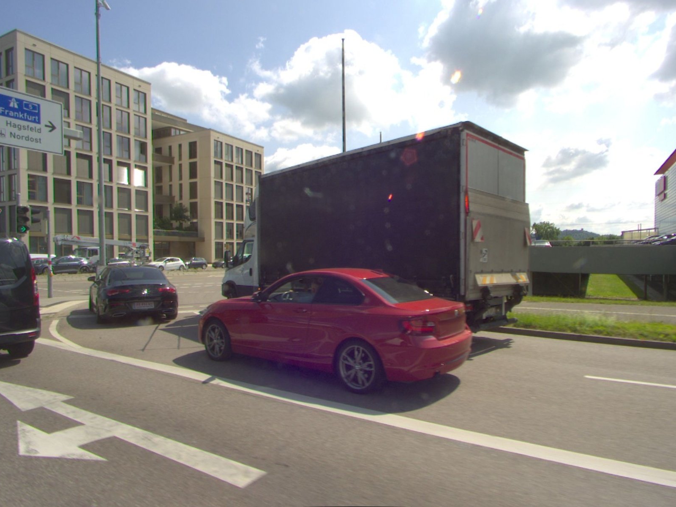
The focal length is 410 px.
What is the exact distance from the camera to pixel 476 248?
675 cm

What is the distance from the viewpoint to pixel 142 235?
62.8m

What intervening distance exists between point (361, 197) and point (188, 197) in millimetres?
75240

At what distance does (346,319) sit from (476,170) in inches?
140

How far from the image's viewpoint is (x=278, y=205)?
1057 cm

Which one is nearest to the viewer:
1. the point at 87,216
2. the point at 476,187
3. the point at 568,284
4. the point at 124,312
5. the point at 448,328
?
the point at 448,328

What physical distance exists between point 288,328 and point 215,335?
1601 millimetres

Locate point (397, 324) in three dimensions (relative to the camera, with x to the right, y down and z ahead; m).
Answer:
(0.67, 0.77, 4.61)

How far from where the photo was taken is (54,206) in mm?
52543

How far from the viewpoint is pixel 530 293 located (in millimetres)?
7850

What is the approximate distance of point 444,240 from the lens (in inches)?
279

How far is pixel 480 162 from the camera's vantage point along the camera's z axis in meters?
6.97

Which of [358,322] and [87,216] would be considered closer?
[358,322]

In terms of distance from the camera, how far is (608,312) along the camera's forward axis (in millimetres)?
10471

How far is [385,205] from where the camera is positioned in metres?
8.07

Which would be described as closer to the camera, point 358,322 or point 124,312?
point 358,322

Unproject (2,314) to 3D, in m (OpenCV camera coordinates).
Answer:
(-4.64, 0.82, 5.92)

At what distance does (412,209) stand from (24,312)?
20.5 feet

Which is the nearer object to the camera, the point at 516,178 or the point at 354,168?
the point at 516,178

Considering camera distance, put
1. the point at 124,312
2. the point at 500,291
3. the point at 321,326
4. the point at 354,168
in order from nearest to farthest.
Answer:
the point at 321,326
the point at 500,291
the point at 354,168
the point at 124,312

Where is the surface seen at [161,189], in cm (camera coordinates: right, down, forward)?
(-3279, -1135, 7869)

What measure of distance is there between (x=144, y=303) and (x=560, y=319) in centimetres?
942

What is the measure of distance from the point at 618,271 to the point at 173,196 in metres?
74.9
